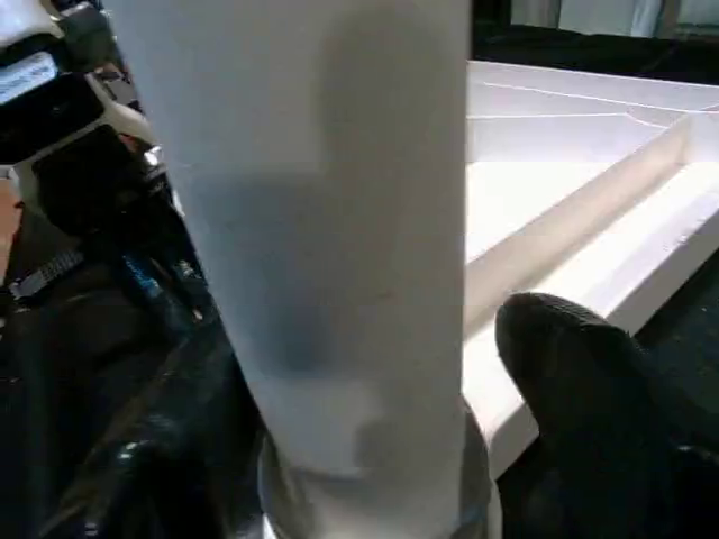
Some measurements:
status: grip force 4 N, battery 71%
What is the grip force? 4 N
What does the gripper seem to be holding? a thick white post-like piece
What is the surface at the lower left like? dark and partly shiny
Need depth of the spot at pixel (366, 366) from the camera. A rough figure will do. ~55 millimetres
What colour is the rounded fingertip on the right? The rounded fingertip on the right is black.
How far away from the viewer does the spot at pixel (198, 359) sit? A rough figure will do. ~72 millimetres
